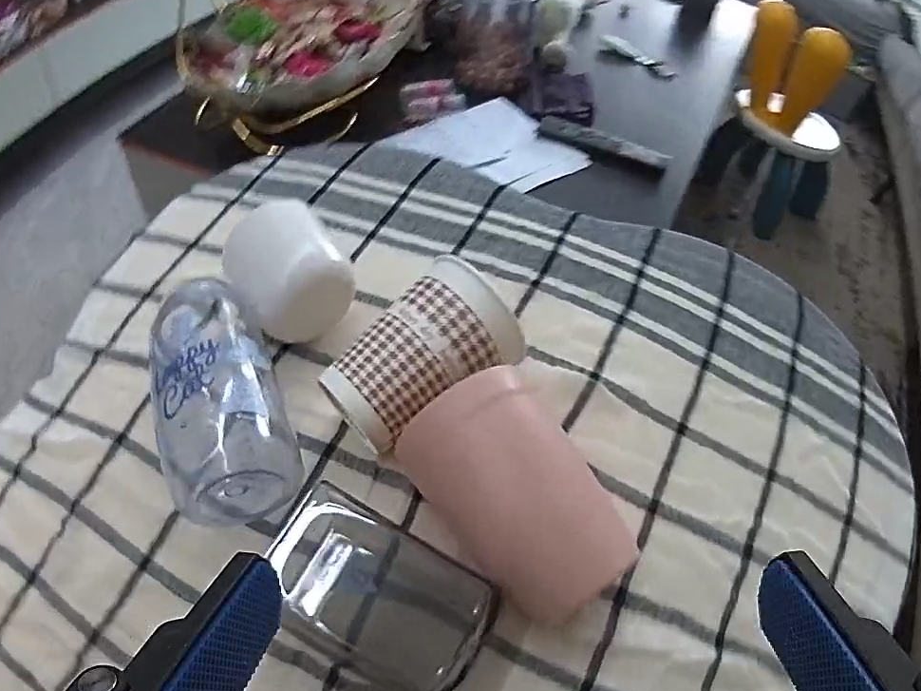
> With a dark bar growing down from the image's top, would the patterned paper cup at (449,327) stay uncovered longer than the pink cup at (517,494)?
no
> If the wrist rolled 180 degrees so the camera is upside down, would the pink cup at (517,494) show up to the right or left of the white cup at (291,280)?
left
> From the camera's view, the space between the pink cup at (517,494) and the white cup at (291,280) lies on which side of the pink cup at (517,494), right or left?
left
